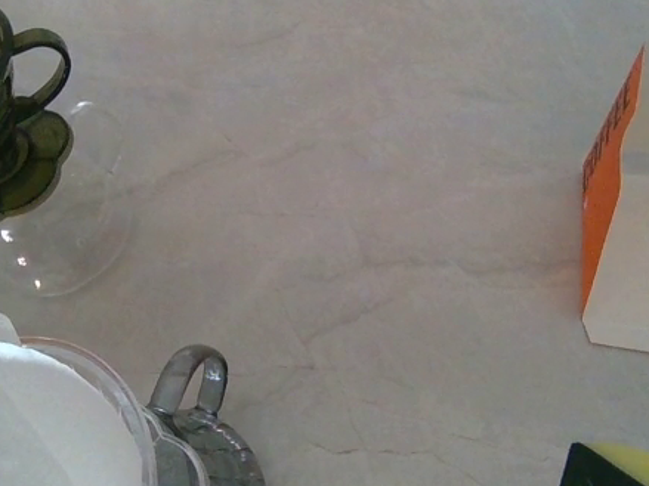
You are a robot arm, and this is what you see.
[request] Find the depth of the white paper coffee filter near <24, 417>. Write "skip" for anything that's not in the picture.
[reply] 7.6 inches
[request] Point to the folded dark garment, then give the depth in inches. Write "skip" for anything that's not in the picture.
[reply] skip
[request] I'd like the distance from the camera to the spot at <154, 260>.
[reply] 15.9 inches
